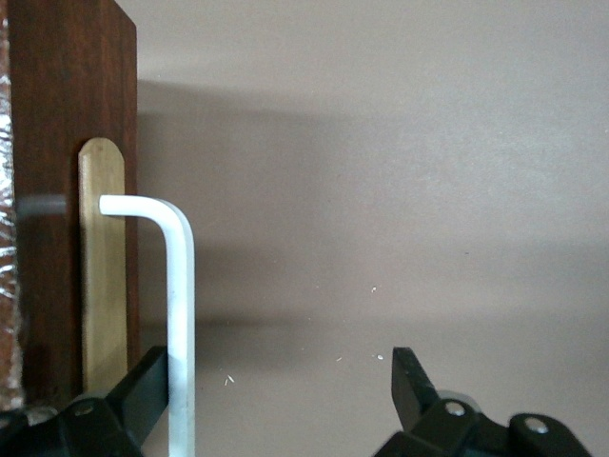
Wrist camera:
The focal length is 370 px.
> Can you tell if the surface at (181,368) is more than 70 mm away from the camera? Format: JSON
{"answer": true}
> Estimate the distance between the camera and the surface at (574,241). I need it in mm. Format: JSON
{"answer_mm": 284}
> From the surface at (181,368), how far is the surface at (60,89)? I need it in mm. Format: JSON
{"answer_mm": 111}
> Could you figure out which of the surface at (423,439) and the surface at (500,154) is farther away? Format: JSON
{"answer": "surface at (500,154)"}
